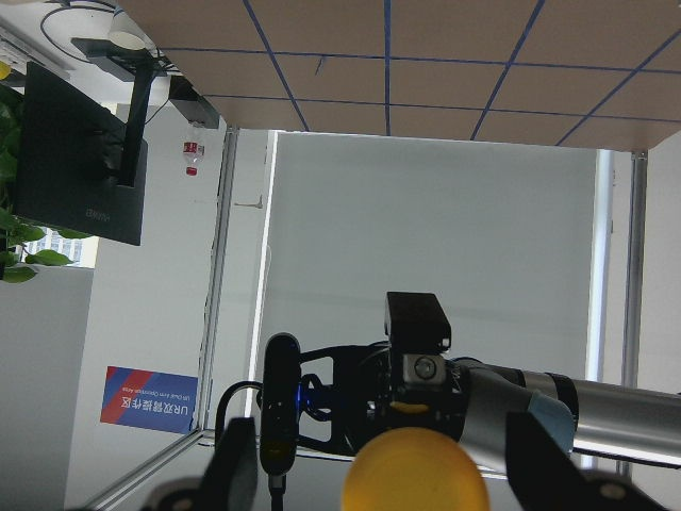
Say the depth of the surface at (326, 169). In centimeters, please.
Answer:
approx. 261.2 centimeters
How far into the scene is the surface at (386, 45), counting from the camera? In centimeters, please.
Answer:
approx. 93.7 centimeters
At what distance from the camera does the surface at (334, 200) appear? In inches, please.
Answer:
approx. 102.1 inches
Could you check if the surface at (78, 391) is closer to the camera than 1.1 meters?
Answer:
no
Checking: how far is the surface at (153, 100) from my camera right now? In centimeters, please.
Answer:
approx. 144.5 centimeters
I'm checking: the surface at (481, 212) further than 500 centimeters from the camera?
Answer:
no
